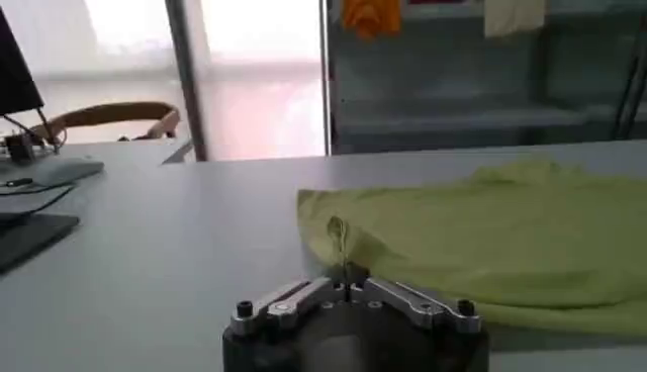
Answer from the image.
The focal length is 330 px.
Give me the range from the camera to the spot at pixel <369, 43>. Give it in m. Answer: 1.39
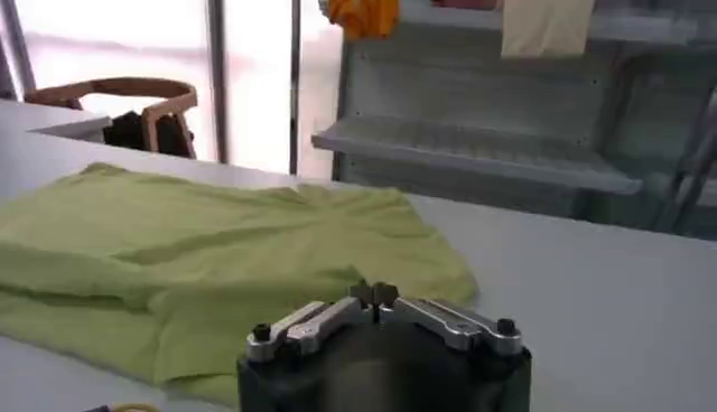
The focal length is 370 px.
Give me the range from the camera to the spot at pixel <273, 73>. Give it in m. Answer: 1.67
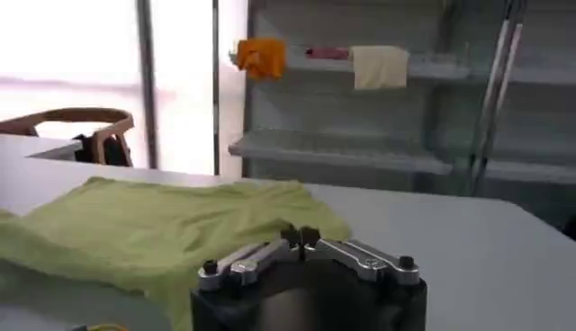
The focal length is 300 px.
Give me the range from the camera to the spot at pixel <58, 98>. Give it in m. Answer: 1.94
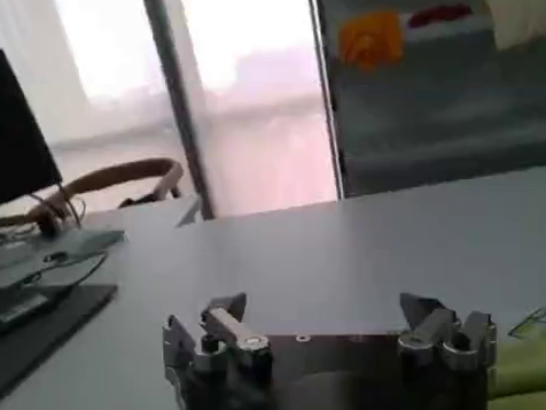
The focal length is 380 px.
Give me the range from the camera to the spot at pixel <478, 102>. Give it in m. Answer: 1.45
